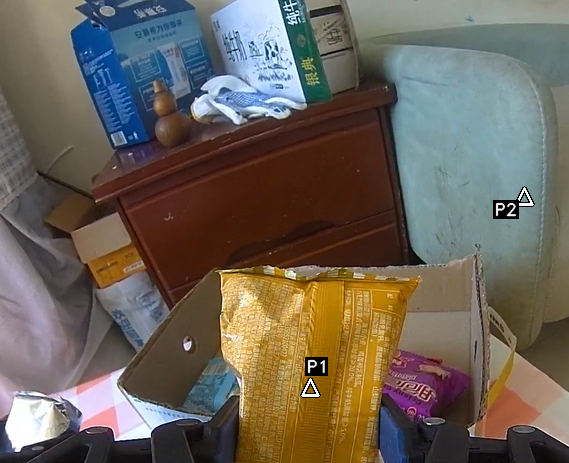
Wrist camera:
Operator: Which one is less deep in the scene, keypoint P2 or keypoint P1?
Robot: keypoint P1
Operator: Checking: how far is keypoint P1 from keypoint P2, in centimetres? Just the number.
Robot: 38.0
